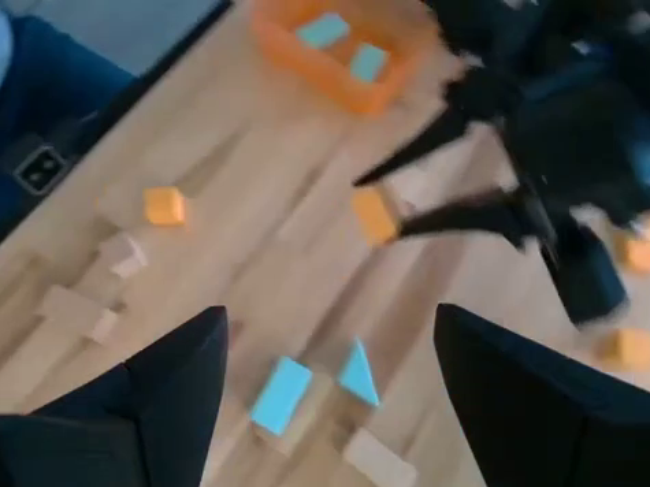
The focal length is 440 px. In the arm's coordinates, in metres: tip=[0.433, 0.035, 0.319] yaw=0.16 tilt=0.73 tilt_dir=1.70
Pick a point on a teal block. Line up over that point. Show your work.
Teal block: at (289, 382)
Going straight down, the gripper lands at: (296, 391)
Offset right in the image ~ -0.006 m
Offset up in the image ~ 0.008 m
Image right, in the arm's axes = (cos(yaw), sin(yaw)) = (cos(0.16), sin(0.16)) = (0.987, 0.159)
Image up, in the arm's axes = (-sin(yaw), cos(yaw)) = (-0.159, 0.987)
Move = offset right * image right + offset up * image up = -0.006 * (0.987, 0.159) + 0.008 * (-0.159, 0.987) = (-0.007, 0.007) m
Target = tip + move = (0.433, 0.035) + (-0.007, 0.007) = (0.426, 0.042) m
Distance to move = sqrt((-0.007)**2 + 0.007**2) = 0.010 m
Already lined up (within 0.02 m)? 0.010 < 0.02, so yes
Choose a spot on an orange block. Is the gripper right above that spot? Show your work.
Orange block: at (164, 199)
Going straight down, the gripper lands at: (296, 391)
Offset right in the image ~ -0.132 m
Offset up in the image ~ 0.182 m
Image right, in the arm's axes = (cos(yaw), sin(yaw)) = (cos(0.16), sin(0.16)) = (0.987, 0.159)
Image up, in the arm's axes = (-sin(yaw), cos(yaw)) = (-0.159, 0.987)
Move = offset right * image right + offset up * image up = -0.132 * (0.987, 0.159) + 0.182 * (-0.159, 0.987) = (-0.159, 0.159) m
Target = tip + move = (0.433, 0.035) + (-0.159, 0.159) = (0.274, 0.194) m
Distance to move = sqrt((-0.159)**2 + 0.159**2) = 0.225 m
Lined up (within 0.02 m)? 0.225 >= 0.02, so no
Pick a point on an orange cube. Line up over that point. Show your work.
Orange cube: at (630, 353)
Going straight down, the gripper lands at: (296, 391)
Offset right in the image ~ 0.305 m
Offset up in the image ~ 0.033 m
Image right, in the arm's axes = (cos(yaw), sin(yaw)) = (cos(0.16), sin(0.16)) = (0.987, 0.159)
Image up, in the arm's axes = (-sin(yaw), cos(yaw)) = (-0.159, 0.987)
Move = offset right * image right + offset up * image up = 0.305 * (0.987, 0.159) + 0.033 * (-0.159, 0.987) = (0.296, 0.081) m
Target = tip + move = (0.433, 0.035) + (0.296, 0.081) = (0.729, 0.116) m
Distance to move = sqrt(0.296**2 + 0.081**2) = 0.307 m
Already lined up (within 0.02 m)? 0.307 >= 0.02, so no
